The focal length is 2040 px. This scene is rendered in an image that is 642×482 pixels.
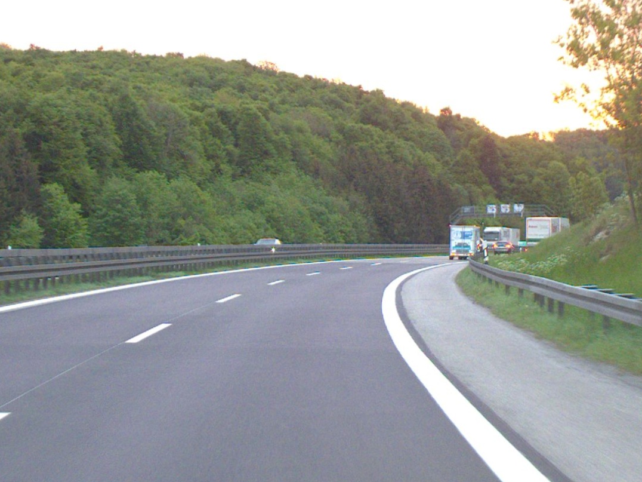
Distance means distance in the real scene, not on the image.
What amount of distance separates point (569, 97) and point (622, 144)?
5303 mm

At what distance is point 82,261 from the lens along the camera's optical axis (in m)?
57.8

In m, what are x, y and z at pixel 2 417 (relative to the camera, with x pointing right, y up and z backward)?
(-2.65, -1.46, -16.91)

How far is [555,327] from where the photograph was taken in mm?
33358

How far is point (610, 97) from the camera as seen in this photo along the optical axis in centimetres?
5705

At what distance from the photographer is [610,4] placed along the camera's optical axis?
5623 centimetres

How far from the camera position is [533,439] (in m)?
15.9

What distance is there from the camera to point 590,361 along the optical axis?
26.0 m

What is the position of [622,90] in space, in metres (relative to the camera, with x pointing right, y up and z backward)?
(8.36, 4.13, -56.85)

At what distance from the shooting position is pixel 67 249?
5392 cm

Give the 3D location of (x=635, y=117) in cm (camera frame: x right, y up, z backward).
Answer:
(931, 361, -6078)

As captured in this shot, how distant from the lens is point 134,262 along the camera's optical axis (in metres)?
64.7

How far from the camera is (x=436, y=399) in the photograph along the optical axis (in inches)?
774

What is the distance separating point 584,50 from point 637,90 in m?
2.05
